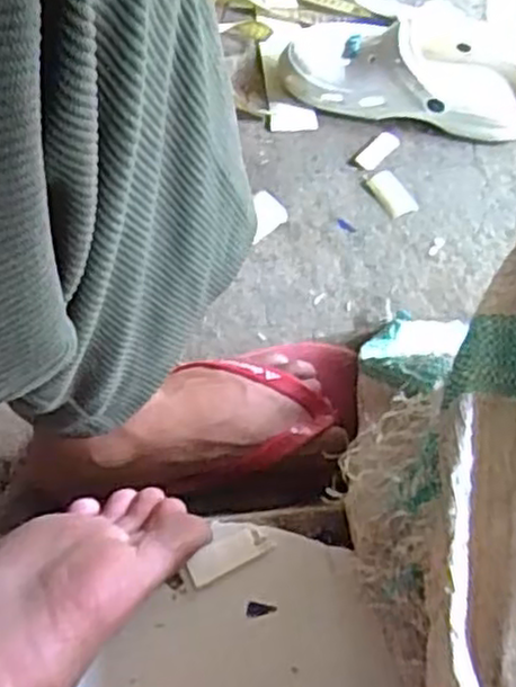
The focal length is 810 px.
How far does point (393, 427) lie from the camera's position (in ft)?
1.575

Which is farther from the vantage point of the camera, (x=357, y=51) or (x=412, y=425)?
(x=357, y=51)

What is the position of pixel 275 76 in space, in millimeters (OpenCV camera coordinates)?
(17, -259, 765)

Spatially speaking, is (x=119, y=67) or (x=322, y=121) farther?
(x=322, y=121)

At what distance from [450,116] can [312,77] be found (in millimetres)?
128

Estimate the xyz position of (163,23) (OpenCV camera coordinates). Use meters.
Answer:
(-0.030, -0.101, 0.247)

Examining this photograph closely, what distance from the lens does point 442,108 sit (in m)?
0.698

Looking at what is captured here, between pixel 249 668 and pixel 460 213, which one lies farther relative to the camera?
pixel 460 213

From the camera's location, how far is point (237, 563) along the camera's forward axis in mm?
486

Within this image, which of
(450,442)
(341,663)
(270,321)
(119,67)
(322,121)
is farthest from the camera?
(322,121)

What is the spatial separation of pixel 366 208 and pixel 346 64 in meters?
0.135

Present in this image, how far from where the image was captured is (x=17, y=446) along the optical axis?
0.621m

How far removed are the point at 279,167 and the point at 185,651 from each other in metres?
0.421

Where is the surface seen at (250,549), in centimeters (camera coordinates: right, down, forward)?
(-0.4, 11.8, 48.8)

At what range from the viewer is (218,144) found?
1.159 feet

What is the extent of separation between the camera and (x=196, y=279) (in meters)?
0.428

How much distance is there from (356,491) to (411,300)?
234 millimetres

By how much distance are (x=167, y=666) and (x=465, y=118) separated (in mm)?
508

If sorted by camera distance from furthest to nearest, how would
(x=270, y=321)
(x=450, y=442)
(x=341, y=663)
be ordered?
(x=270, y=321)
(x=341, y=663)
(x=450, y=442)

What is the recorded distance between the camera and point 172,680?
468mm

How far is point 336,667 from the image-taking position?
1.532ft

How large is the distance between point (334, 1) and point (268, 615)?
1.979ft

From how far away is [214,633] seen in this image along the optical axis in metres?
0.477
